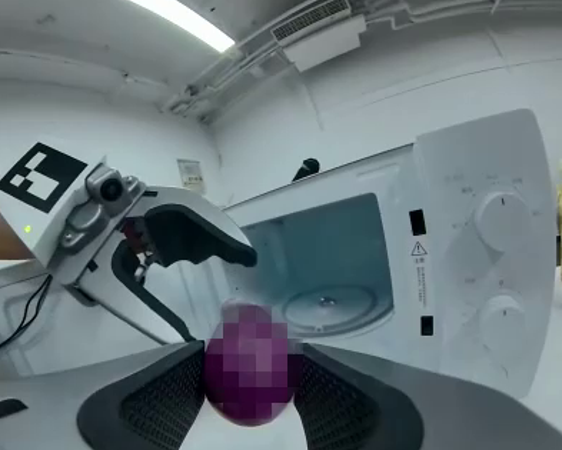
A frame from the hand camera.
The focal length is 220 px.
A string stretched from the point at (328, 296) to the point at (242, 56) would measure 296.4 cm.
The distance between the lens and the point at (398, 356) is 20.2 cm.
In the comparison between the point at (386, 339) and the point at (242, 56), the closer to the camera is the point at (386, 339).
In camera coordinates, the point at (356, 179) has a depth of 19.9 cm.
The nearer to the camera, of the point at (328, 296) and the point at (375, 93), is the point at (328, 296).
